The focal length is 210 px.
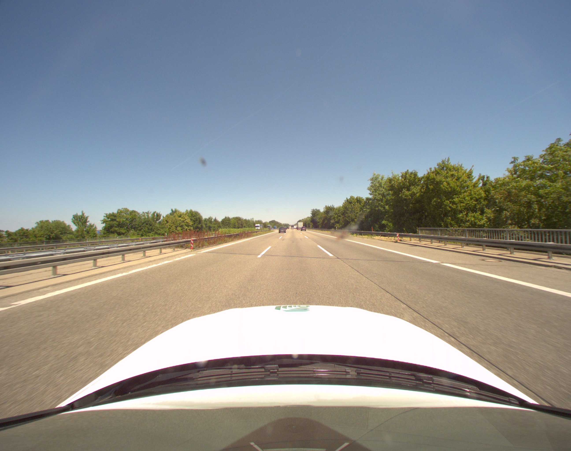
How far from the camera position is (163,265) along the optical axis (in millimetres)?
8573

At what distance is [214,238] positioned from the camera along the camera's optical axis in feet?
59.1

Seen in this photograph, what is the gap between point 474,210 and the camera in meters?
17.9

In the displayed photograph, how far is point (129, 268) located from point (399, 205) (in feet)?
85.4

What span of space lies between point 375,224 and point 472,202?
15.5 meters

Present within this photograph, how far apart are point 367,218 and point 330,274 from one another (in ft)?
115

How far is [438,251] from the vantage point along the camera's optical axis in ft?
38.0

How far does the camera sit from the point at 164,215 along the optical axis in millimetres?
61516

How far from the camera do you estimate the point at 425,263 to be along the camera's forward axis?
8.28 metres

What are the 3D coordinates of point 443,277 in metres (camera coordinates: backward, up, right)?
(-5.95, -1.47, 4.29)

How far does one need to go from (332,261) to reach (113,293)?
7.16 meters

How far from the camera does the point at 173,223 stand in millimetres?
58611

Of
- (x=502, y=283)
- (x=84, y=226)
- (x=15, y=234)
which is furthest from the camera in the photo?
(x=15, y=234)

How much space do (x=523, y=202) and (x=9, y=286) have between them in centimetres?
2091

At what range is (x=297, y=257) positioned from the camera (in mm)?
10357

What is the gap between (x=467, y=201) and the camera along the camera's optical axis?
1756 cm

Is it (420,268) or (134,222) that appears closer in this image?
(420,268)

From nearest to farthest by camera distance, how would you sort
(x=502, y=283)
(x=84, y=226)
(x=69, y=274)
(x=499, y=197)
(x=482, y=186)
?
(x=502, y=283), (x=69, y=274), (x=499, y=197), (x=482, y=186), (x=84, y=226)

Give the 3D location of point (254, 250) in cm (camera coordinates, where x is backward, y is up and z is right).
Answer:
(-1363, -164, -223)

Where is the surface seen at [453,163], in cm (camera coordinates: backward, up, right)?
(-1975, 555, 1515)

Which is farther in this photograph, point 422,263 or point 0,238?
point 0,238

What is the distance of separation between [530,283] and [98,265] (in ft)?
44.8

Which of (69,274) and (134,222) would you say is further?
(134,222)
